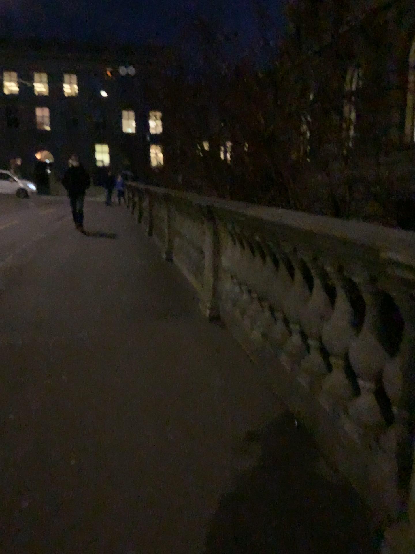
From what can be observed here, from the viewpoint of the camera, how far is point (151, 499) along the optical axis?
1.95 metres

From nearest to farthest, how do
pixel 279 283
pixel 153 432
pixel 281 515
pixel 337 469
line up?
pixel 281 515 → pixel 337 469 → pixel 153 432 → pixel 279 283

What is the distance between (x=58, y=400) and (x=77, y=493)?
3.06ft

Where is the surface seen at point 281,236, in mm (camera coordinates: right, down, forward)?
(414, -195, 2580)

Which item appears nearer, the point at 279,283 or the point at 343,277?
the point at 343,277

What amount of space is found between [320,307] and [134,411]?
1.23 meters

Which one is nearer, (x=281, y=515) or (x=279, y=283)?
(x=281, y=515)

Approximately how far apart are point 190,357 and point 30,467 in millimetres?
1491

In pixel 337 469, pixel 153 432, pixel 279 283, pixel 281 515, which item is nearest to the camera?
pixel 281 515

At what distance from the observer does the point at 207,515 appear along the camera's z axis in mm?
1846

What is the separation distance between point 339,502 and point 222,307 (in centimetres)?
237

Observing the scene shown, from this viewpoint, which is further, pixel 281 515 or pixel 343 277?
pixel 343 277

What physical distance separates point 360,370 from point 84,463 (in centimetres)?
136

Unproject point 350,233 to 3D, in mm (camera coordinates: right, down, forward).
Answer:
(584, -151, 1885)

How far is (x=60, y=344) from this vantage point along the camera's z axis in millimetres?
3797

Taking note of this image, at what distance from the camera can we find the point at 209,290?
14.7 ft

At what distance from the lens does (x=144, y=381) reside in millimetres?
3092

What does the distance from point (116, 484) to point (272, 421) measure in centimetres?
88

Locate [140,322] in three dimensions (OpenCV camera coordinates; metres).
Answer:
(-0.61, 0.48, 4.29)

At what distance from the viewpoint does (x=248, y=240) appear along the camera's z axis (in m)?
3.43

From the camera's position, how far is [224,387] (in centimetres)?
296

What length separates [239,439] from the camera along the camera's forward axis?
2381 millimetres

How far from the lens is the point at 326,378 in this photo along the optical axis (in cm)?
233
